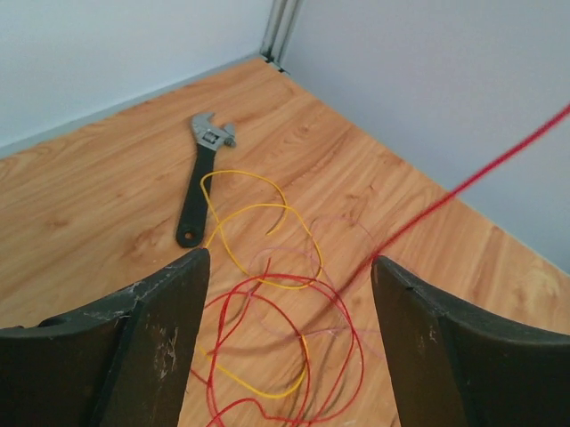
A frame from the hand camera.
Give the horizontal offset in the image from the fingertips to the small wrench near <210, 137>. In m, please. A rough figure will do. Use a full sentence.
Seen from the wrist camera, the small wrench near <210, 137> is offset from the fingertips by 0.10 metres to the left.
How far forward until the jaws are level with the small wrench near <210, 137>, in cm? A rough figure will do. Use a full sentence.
In the gripper's forward direction, the gap from the tips to the small wrench near <210, 137> measures 24 centimetres.
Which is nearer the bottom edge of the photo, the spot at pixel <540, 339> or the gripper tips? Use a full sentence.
The spot at pixel <540, 339> is closer to the bottom edge than the gripper tips.
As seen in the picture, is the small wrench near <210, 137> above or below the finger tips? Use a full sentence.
In the picture, the small wrench near <210, 137> is above the finger tips.
